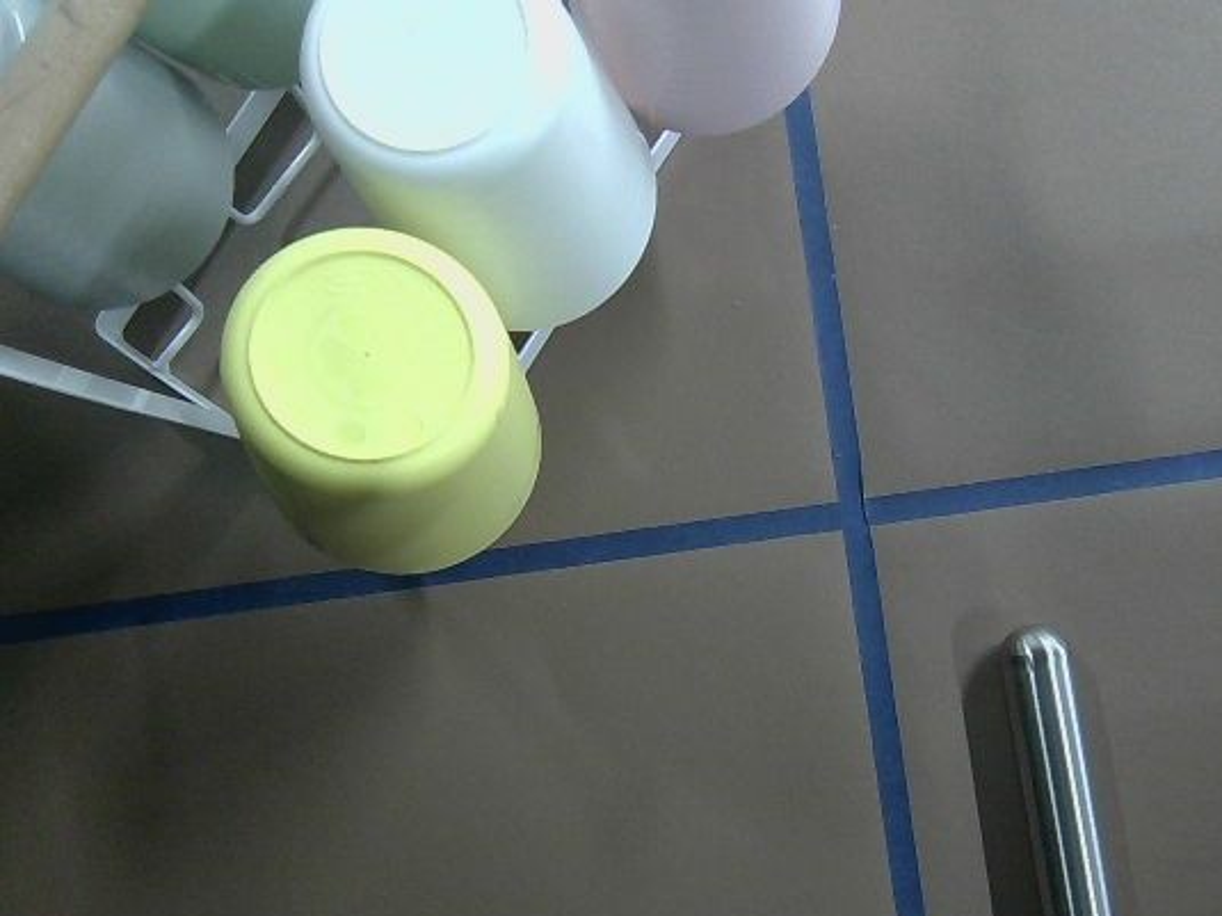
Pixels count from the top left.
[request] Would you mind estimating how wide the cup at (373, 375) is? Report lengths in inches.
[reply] About 2.2 inches.
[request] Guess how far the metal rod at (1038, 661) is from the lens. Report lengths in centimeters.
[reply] Looks like 35.1 centimeters.
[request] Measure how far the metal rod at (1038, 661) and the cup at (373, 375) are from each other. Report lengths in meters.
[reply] They're about 0.232 meters apart.
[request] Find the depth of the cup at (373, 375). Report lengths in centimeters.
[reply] Its depth is about 21.6 centimeters.
